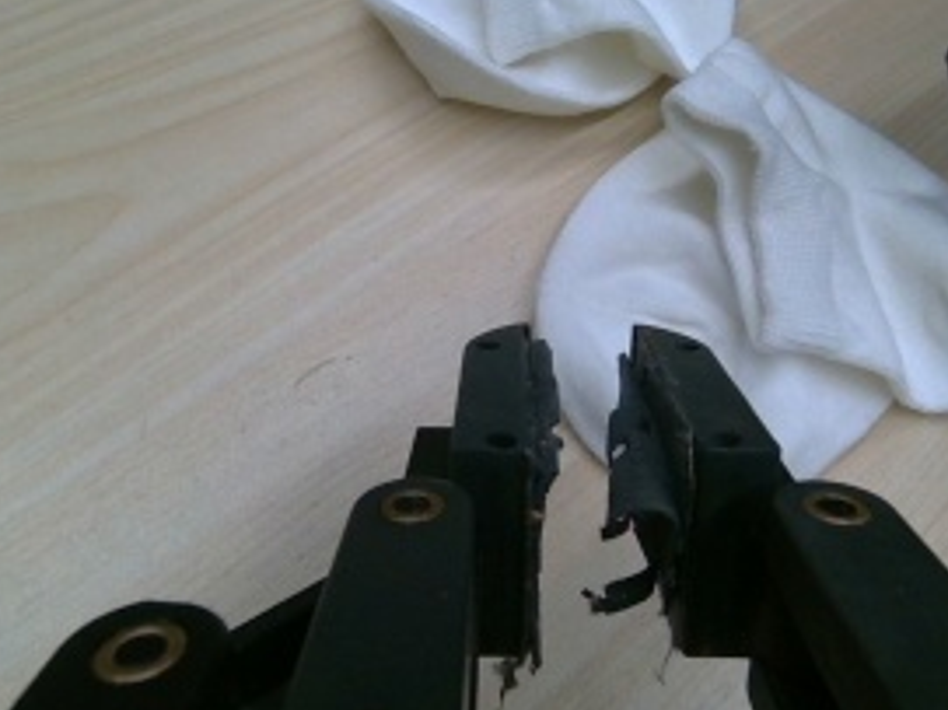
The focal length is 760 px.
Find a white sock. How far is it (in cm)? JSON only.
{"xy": [540, 22], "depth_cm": 18.2}
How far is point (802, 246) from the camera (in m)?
0.161
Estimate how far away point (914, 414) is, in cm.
16.2
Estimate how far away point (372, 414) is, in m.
0.146
